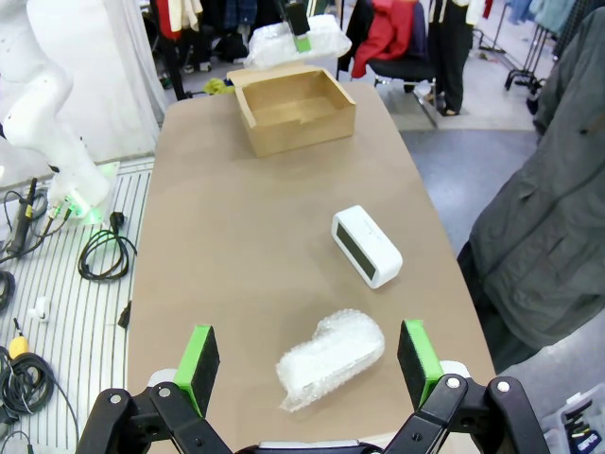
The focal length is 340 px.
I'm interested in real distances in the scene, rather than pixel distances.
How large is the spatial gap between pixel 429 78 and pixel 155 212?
6.680 ft

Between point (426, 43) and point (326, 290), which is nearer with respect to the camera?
point (326, 290)

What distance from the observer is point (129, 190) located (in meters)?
0.894

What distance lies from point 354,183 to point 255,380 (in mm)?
432

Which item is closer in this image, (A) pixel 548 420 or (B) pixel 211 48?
(A) pixel 548 420

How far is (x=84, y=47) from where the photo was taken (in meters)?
1.331

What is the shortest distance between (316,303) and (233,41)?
9.224 ft

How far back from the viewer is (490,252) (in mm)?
661

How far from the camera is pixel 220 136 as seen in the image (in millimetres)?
808

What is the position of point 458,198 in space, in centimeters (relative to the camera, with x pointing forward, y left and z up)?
(190.4, -92.9, 21.5)

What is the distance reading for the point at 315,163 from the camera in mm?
747

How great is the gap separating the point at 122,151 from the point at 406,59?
78.13 inches

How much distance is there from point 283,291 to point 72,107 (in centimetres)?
184.1

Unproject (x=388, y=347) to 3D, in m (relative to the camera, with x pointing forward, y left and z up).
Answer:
(0.510, -0.135, -0.177)

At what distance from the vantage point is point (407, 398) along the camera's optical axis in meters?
0.460

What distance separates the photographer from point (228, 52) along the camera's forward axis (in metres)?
2.683

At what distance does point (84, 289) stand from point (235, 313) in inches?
17.81

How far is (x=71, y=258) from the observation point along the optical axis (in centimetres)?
76.6

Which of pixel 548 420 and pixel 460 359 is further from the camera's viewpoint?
pixel 548 420

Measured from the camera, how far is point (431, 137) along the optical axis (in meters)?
2.220

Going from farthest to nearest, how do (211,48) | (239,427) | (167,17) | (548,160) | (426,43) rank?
(211,48), (426,43), (167,17), (548,160), (239,427)

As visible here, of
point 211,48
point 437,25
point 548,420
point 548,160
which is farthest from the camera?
point 211,48

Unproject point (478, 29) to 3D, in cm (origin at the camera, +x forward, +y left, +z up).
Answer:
(320.2, -209.0, 242.9)
